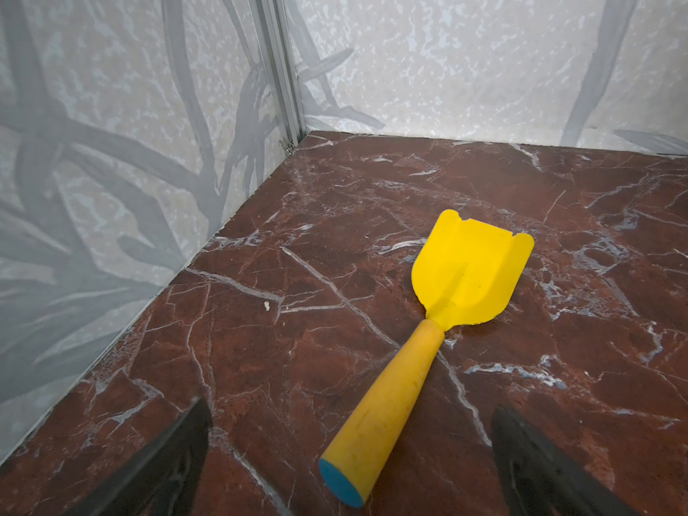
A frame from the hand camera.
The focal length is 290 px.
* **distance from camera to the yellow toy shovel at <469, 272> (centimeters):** 21.2
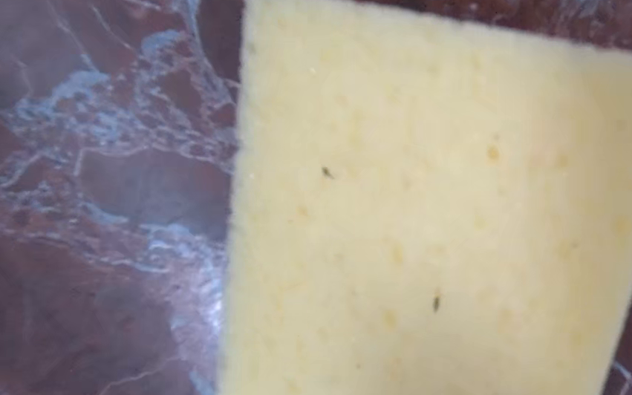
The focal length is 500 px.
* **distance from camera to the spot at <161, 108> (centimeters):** 12.6
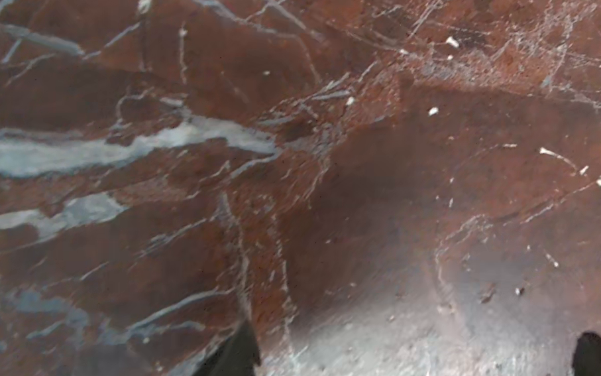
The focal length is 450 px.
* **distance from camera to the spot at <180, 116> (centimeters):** 14.9
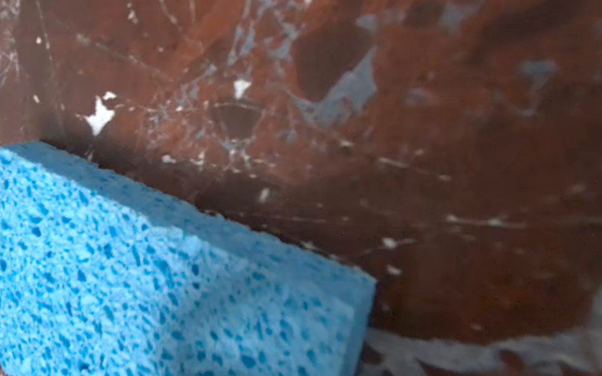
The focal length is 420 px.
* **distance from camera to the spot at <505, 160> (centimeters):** 8.2
